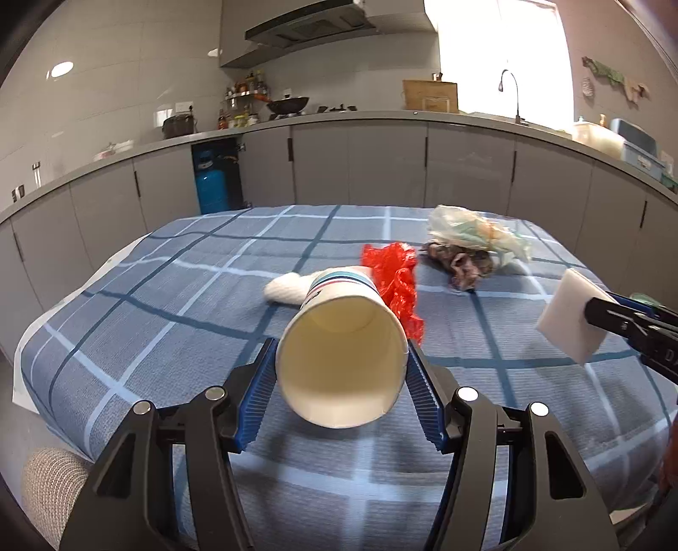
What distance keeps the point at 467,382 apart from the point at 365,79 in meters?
2.02

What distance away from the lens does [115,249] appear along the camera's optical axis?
1.00 m

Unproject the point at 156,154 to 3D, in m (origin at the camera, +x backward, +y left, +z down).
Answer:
(-1.069, 1.021, -0.691)

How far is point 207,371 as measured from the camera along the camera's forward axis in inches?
7.21

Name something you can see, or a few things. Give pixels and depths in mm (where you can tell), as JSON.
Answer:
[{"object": "white crumpled wad", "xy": [286, 290], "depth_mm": 253}, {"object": "paper cup", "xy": [341, 339]}]

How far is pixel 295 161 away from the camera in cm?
148.7

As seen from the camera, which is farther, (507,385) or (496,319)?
(496,319)

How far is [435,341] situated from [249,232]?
1.187ft

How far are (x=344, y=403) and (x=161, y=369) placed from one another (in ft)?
0.56

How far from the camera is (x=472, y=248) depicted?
28.1 centimetres

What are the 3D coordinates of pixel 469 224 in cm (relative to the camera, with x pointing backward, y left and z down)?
(-27.1, -15.0, -6.3)

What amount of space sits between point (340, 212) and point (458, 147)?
89.5cm

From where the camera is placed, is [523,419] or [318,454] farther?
[318,454]

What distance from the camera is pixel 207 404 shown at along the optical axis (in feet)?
0.22

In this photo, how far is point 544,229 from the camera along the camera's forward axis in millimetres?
963

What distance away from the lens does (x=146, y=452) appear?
4.3 cm

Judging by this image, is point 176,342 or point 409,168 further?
point 409,168

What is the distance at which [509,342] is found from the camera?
7.77 inches
